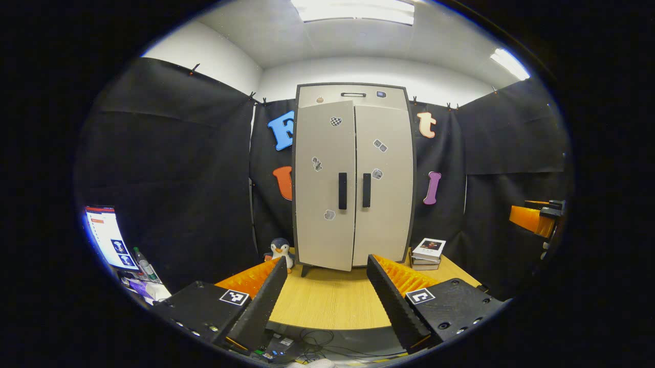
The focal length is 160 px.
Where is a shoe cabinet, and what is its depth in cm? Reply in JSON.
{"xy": [353, 179], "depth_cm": 43.8}
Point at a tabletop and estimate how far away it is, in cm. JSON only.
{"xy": [327, 301], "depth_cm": 45.1}
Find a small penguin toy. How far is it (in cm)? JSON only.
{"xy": [280, 250], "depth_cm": 61.6}
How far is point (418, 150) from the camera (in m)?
0.86
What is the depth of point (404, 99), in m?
0.46
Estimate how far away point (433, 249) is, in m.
0.57
